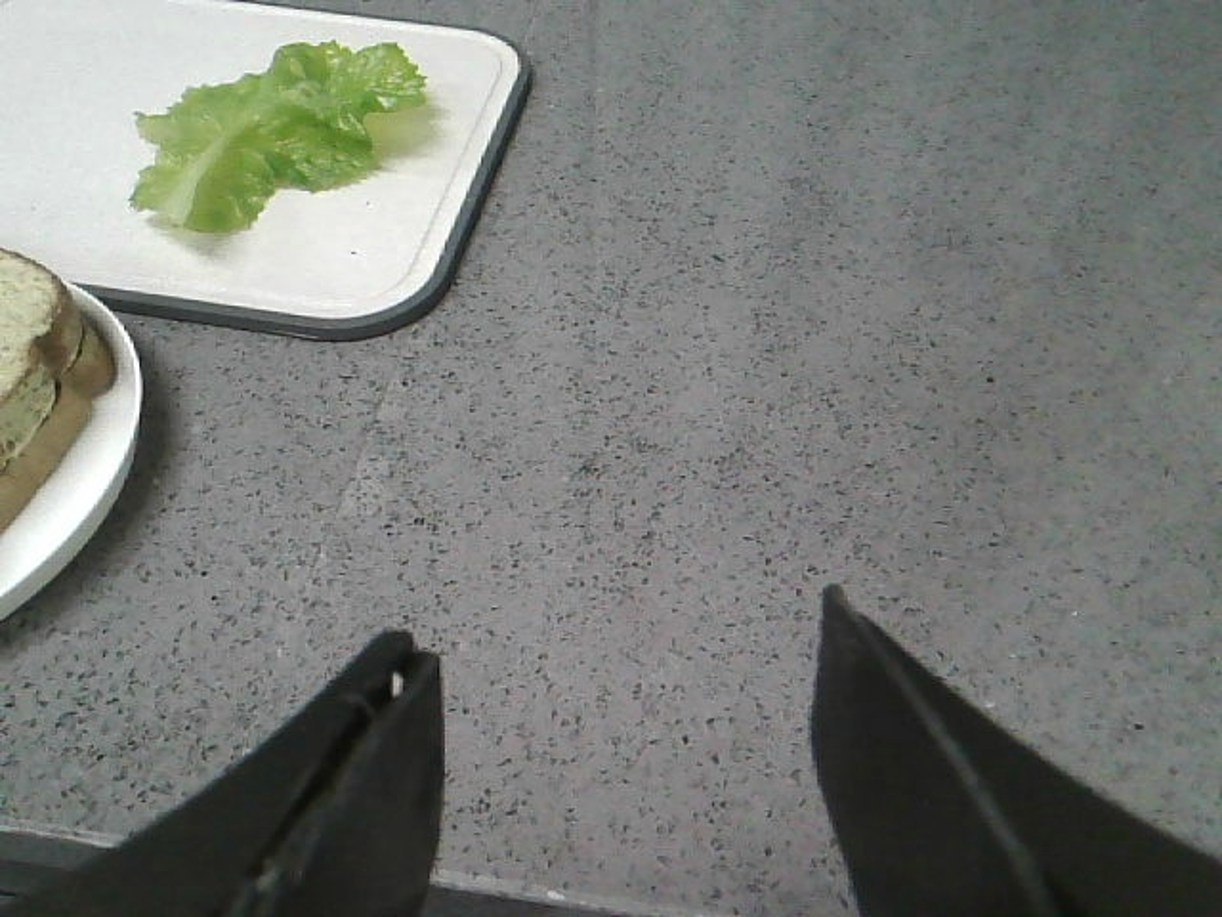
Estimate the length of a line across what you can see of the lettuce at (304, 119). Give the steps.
Actual size ≈ 14.3 cm
Endpoints: (132, 196), (419, 69)
Apparent size = √((419 - 132)² + (196 - 69)²) = 314 px
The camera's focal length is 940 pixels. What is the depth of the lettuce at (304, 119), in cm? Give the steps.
Distance from the camera = focal length · actual size / apparent size = 940 · 14.3 / 314 = 42.8 cm
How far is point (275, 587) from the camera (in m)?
0.307
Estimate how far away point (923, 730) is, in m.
0.085
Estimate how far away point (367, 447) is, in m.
0.345
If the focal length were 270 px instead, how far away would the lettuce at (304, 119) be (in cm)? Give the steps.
Distance from the camera = focal length · actual size / apparent size = 270 · 14.3 / 314 = 12.3 cm
